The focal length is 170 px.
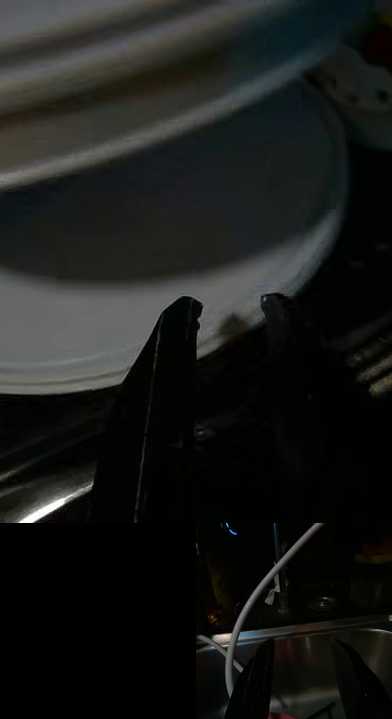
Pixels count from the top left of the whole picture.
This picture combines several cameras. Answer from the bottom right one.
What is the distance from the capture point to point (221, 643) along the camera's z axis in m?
0.35

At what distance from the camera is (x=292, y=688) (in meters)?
0.41

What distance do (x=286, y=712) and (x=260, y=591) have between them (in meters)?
0.30

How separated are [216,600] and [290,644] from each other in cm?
18.8

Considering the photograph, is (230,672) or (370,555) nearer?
(230,672)

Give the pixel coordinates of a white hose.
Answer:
(248, 604)

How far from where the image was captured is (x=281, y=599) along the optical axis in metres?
0.37

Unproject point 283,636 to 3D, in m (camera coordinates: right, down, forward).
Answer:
(-0.023, 0.035, 0.366)

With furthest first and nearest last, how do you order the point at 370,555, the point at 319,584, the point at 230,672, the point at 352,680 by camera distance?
the point at 319,584 > the point at 370,555 > the point at 230,672 > the point at 352,680

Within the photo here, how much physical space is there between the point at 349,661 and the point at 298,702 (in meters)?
0.37

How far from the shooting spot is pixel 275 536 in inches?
13.02

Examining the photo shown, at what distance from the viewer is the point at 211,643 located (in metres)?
0.34

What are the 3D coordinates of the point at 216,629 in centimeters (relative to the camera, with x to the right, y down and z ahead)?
(-17.7, 2.0, 36.8)

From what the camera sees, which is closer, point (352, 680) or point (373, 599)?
point (352, 680)

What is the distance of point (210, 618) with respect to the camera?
369mm

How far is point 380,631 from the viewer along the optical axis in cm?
36.8

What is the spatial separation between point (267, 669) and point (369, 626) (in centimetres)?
35.2

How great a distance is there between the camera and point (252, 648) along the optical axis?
36.2 cm
